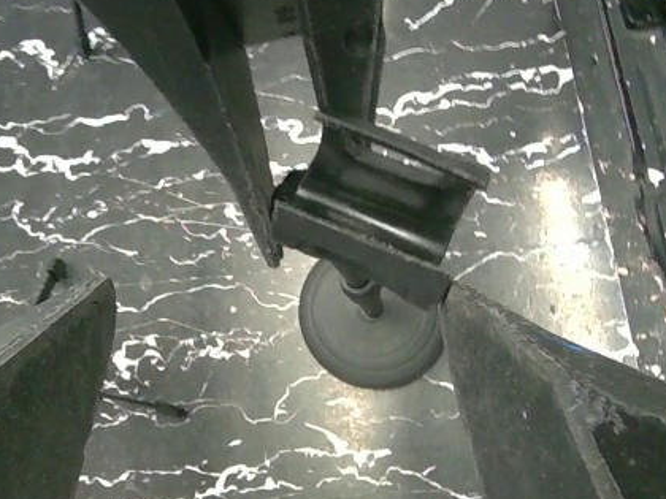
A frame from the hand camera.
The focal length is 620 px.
the spot at [27, 57] z distance from camera: 60 cm
camera depth of the spot at [114, 361]: 51 cm
the spot at [121, 10] distance from the spot at [433, 457]: 39 cm
